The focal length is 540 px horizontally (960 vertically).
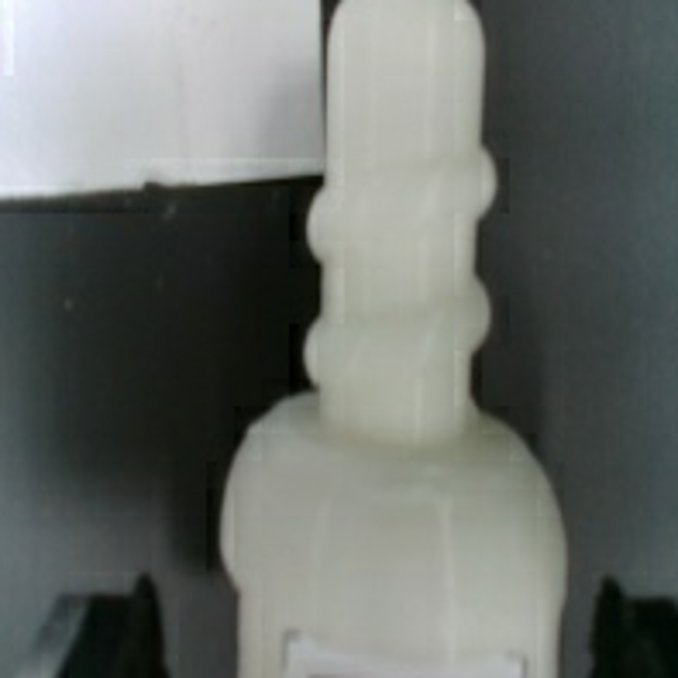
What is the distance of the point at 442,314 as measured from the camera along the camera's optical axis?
0.064 metres

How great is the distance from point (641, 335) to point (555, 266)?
0.018 m

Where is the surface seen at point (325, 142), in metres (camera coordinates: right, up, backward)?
(-0.002, 0.018, -0.089)

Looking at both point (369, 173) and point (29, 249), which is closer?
point (369, 173)

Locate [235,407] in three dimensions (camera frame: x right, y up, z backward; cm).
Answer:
(-1.8, -0.7, -9.5)

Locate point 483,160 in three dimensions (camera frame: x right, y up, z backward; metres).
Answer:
(0.018, 0.013, -0.068)

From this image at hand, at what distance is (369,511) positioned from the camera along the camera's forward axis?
5.4 cm

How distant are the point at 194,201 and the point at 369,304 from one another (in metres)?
0.040

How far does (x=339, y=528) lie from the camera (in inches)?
2.14

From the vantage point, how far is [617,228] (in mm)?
94

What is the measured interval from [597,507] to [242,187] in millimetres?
72

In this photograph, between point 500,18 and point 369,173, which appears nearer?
point 369,173

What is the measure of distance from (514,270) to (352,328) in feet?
0.146

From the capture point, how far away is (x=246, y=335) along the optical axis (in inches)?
3.69

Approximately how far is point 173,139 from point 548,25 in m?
0.062

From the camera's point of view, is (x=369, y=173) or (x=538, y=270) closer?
(x=369, y=173)

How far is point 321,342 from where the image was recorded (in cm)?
6.2

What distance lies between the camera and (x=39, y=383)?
95mm

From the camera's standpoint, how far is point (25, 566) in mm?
99

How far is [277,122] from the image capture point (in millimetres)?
89

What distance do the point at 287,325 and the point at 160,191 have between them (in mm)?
24
